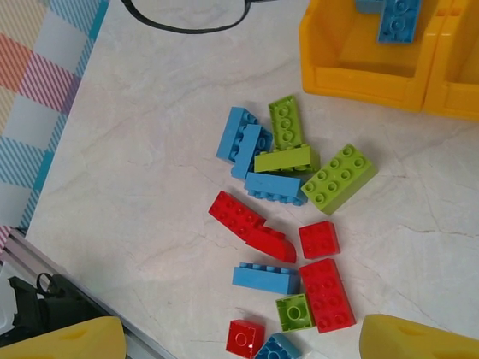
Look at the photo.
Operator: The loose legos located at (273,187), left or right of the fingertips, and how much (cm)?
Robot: 4 centimeters to the right, approximately.
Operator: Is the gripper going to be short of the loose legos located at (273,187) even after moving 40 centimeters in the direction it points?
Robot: no
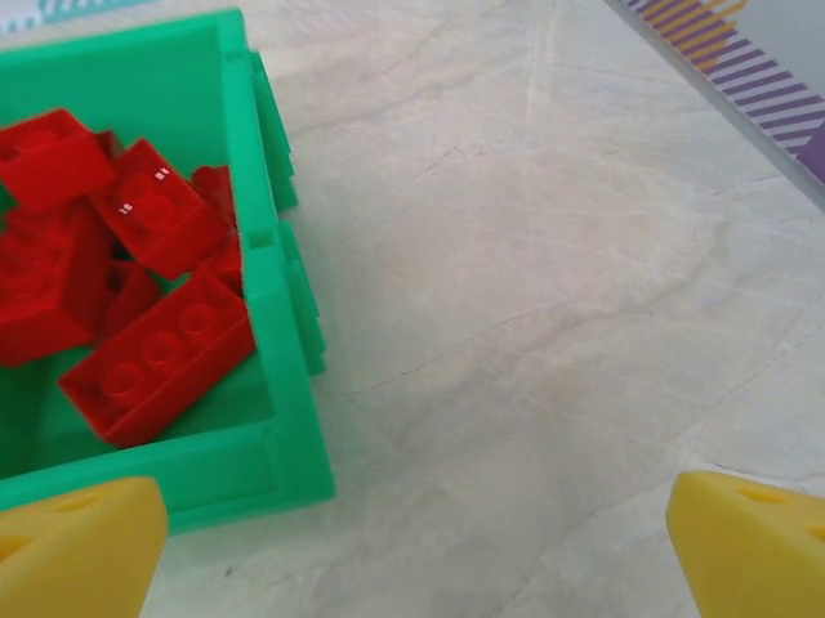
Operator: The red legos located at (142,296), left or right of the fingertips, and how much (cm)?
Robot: 11 centimeters to the left, approximately.
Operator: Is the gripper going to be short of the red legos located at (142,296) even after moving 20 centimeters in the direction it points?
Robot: no
